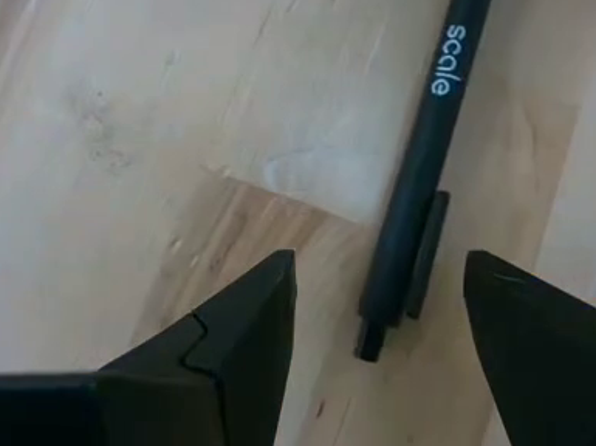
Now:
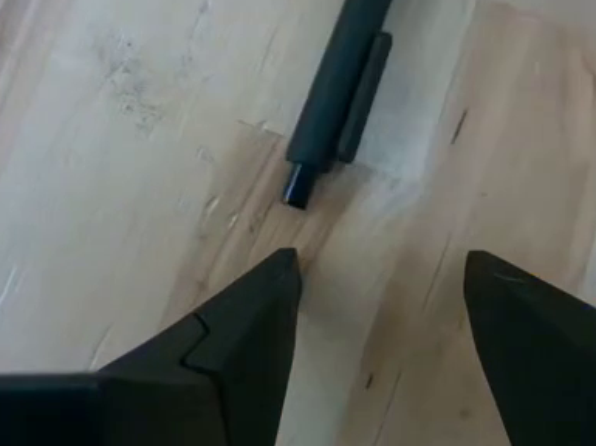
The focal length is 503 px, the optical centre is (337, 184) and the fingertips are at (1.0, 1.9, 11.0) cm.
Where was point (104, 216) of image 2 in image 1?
[74, 254]
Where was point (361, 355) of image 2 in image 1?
[313, 387]
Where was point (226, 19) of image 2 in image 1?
[191, 70]
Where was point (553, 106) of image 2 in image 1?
[496, 150]
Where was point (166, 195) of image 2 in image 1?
[132, 236]
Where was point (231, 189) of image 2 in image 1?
[193, 231]
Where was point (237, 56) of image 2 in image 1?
[201, 106]
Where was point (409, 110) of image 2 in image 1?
[363, 156]
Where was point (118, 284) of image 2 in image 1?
[86, 317]
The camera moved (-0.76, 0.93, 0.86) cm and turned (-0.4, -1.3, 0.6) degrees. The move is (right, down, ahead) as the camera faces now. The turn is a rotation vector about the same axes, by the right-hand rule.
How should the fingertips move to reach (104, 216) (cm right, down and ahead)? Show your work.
Match in image 1: (74, 254)
Lens distortion: small
With the camera's turn undone = (74, 254) rotated by (0.4, 1.3, -0.6) degrees = (89, 252)
Parallax in y = 252 − 216 = 36 px
Pixels from centre = 252 − 184 = 68 px
Depth = (focal length × move down − pixels from centre × move ahead) / parallax = (503 × 0.93 − 68 × 0.86) / 36 = (467.79 − 58.48) / 36 = 409.31 / 36 = 11.4 cm
Right of the camera = (x − centre x) × depth / focal length = (104 − 337) × 11.4 / 503 = -5.3 cm
Down from the camera = (y − centre y) × depth / focal length = (216 − 184) × 11.4 / 503 = 0.7 cm
From the fingertips = (right, down, depth) − fingertips = (-5.3, 0.7, 11.4) − (1.0, 1.9, 11.0) = (-6.3, -1.2, 0.4) cm
If I closed now, would that point be between the fingertips? no
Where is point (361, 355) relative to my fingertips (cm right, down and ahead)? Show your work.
Match in image 1: (313, 387)
Lens distortion: small
With the camera's turn undone = (313, 387) rotated by (0.4, 1.3, -0.6) degrees = (327, 383)
Parallax in x = 327 − 361 = -34 px
Pixels from centre = 327 − 337 = -10 px
Depth = (focal length × move right − pixels from centre × move ahead) / parallax = (503 × (-0.76) − (-10) × 0.86) / (-34) = (-382.28 − (-8.6)) / (-34) = -373.68 / (-34) = 11.0 cm
Right of the camera = (x − centre x) × depth / focal length = (361 − 337) × 11.0 / 503 = 0.5 cm
Down from the camera = (y − centre y) × depth / focal length = (355 − 184) × 11.0 / 503 = 3.7 cm
From the fingertips = (right, down, depth) − fingertips = (0.5, 3.7, 11.0) − (1.0, 1.9, 11.0) = (-0.5, 1.8, 0.0) cm
If I closed now, would that point be between the fingertips? maybe
